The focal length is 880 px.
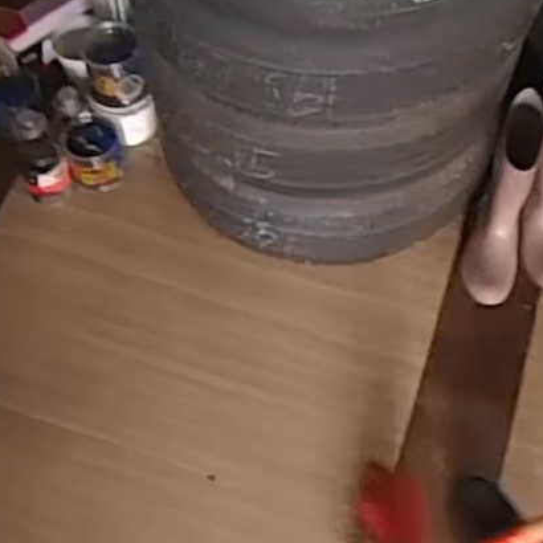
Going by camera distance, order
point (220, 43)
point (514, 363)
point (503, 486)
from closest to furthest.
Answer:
point (220, 43), point (503, 486), point (514, 363)

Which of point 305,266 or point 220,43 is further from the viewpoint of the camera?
point 305,266

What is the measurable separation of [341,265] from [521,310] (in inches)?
11.91

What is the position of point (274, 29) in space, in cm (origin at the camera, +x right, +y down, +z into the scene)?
(0.3, -28.1, 103.2)

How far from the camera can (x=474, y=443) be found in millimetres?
1400

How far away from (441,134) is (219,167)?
333mm

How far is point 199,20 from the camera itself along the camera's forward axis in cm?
105.9

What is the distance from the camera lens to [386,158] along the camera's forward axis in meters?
1.276

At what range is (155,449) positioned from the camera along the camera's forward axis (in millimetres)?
1361

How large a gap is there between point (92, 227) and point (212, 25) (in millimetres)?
571

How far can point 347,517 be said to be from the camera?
130.9 centimetres

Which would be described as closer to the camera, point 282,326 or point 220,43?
point 220,43

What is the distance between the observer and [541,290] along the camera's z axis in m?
1.482

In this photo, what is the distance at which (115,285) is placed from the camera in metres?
1.470

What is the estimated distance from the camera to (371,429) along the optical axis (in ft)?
4.586

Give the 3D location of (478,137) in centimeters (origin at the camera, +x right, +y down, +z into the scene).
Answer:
(31.2, -20.3, 135.4)

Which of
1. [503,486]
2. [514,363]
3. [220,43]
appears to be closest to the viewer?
[220,43]

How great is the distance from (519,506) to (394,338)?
12.77 inches

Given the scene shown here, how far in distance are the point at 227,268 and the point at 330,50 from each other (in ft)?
1.741

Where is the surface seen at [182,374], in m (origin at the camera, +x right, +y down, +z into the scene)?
(-0.145, 0.166, 1.420)

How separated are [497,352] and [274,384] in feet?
1.198

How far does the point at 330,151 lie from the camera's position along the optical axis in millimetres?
1246

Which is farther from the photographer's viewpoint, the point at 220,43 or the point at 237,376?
the point at 237,376
